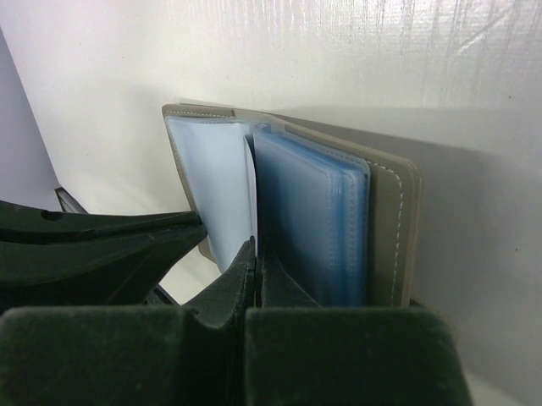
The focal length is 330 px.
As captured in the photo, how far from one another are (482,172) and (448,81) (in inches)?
0.99

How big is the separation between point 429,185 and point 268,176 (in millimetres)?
63

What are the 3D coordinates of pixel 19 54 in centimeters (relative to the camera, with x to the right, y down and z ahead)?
(-36.3, -21.5, 46.9)

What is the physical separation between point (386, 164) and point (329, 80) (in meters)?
0.035

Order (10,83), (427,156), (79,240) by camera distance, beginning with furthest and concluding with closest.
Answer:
(10,83), (79,240), (427,156)

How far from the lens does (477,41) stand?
0.077 meters

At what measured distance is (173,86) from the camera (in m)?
0.185

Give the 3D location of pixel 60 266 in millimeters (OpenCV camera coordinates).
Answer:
(-96, 28, 149)

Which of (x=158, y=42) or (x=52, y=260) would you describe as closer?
(x=52, y=260)

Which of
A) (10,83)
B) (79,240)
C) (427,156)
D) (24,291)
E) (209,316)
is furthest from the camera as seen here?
(10,83)

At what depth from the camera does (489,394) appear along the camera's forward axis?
108mm

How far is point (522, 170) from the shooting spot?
0.079m

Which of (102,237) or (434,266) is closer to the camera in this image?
(434,266)

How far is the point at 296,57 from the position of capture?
0.383 ft

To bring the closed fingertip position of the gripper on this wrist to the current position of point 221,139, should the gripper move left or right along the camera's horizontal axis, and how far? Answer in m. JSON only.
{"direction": "left", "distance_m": 0.019}

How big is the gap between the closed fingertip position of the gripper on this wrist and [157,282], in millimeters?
90

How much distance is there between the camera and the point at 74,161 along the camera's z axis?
1.487 feet

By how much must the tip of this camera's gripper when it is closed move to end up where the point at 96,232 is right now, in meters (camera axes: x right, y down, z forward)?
(-0.085, -0.006, 0.021)

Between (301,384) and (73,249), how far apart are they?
161 mm

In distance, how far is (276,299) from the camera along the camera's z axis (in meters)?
0.083

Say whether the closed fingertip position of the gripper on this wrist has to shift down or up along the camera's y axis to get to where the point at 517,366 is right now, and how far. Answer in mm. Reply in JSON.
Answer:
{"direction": "down", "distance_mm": 28}

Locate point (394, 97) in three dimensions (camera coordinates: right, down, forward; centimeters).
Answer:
(3.5, -3.1, 9.6)

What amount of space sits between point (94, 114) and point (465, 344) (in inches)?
13.13

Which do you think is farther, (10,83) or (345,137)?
(10,83)

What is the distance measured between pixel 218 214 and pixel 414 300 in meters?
0.115

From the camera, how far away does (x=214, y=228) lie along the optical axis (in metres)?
0.202

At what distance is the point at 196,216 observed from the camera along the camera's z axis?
21.0cm
